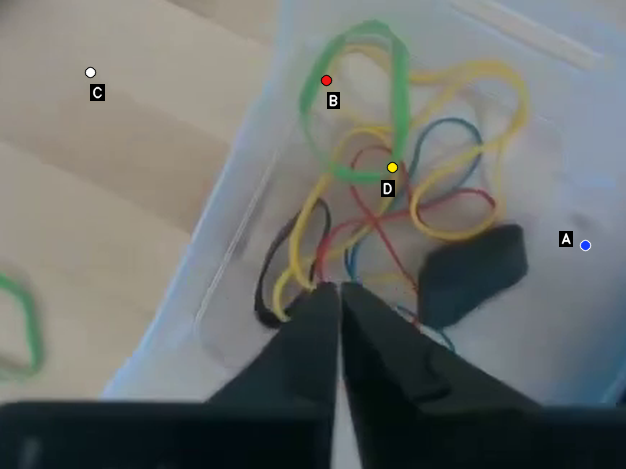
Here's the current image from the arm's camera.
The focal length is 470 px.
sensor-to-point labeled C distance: 211 mm
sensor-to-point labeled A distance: 209 mm
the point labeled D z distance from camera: 208 mm
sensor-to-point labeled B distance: 202 mm
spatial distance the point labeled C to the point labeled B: 109 mm
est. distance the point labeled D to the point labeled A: 90 mm
